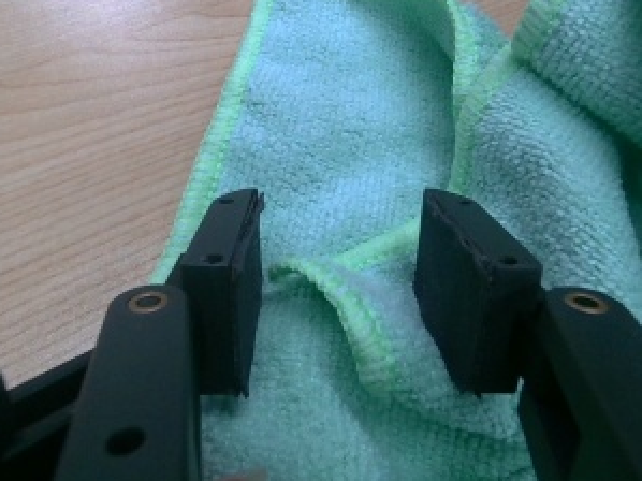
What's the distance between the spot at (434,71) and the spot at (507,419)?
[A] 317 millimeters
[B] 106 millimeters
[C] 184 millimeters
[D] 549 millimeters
[B] 106 millimeters
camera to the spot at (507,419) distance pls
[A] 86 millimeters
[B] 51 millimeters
[A] 86 millimeters
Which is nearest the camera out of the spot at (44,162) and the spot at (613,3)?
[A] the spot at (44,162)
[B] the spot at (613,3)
[B] the spot at (613,3)
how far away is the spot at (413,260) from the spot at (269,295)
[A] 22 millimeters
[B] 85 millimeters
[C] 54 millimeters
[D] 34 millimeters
[D] 34 millimeters
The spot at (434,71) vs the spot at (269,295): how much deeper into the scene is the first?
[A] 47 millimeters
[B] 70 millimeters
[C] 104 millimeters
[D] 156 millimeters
[A] 47 millimeters
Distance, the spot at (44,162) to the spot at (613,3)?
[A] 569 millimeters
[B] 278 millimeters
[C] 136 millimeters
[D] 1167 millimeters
[C] 136 millimeters
